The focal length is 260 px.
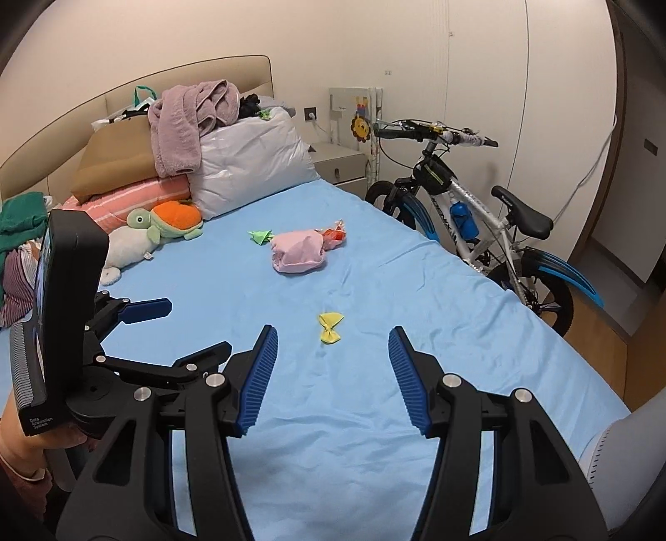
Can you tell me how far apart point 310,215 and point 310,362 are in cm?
49.8

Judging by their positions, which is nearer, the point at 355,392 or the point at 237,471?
the point at 237,471

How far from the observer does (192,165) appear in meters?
0.652

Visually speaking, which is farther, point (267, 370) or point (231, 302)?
point (231, 302)

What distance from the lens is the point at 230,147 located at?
0.734m

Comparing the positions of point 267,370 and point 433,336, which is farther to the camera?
point 433,336

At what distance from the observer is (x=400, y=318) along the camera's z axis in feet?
1.563

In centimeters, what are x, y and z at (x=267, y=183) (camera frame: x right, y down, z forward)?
(-23.3, -30.0, 85.7)

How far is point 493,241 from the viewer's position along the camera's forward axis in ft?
2.699

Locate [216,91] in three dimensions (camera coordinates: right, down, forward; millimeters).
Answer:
(-404, -614, 668)

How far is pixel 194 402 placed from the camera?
64 millimetres

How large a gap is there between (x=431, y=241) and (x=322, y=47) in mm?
1441

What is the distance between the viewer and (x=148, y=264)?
60.9 cm

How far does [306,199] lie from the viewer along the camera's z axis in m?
0.878

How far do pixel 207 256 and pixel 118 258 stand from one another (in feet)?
0.988

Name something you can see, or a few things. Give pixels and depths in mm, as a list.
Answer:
- blue bedsheet [374,416]: 328 mm
- paper scrap [330,328]: 459 mm

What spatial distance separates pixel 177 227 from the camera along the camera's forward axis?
0.671 meters

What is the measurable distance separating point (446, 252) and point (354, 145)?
3.798 feet
